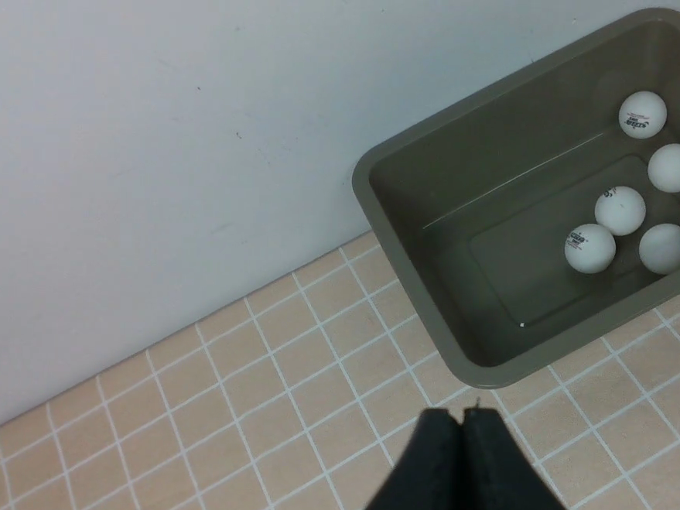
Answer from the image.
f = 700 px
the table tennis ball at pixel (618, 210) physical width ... 39 mm
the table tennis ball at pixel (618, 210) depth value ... 555 mm
